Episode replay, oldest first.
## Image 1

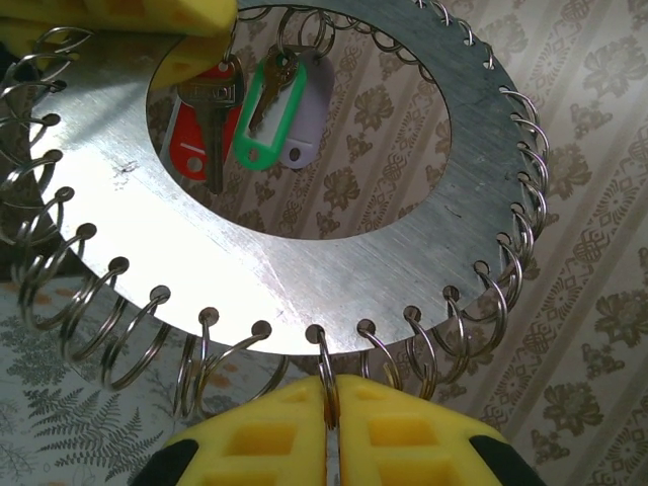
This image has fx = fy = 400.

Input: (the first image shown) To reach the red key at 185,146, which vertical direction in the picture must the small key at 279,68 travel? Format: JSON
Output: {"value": "down"}
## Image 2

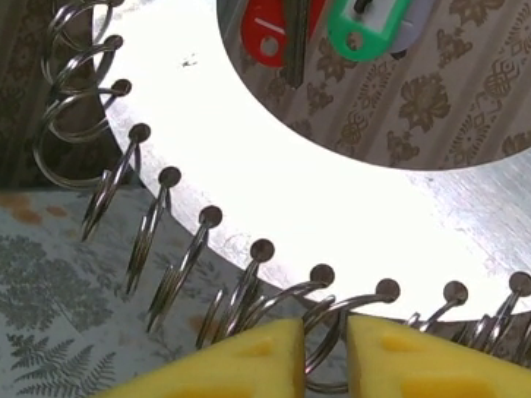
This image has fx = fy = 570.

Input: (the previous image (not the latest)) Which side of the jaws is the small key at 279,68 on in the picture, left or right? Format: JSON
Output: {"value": "left"}
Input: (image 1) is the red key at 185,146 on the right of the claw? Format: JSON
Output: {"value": false}
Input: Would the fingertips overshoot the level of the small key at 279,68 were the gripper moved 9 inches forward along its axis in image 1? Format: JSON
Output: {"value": true}
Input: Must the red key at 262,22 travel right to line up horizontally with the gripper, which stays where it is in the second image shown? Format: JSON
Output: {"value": true}
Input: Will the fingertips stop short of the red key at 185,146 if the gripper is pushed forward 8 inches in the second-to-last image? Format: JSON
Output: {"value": false}
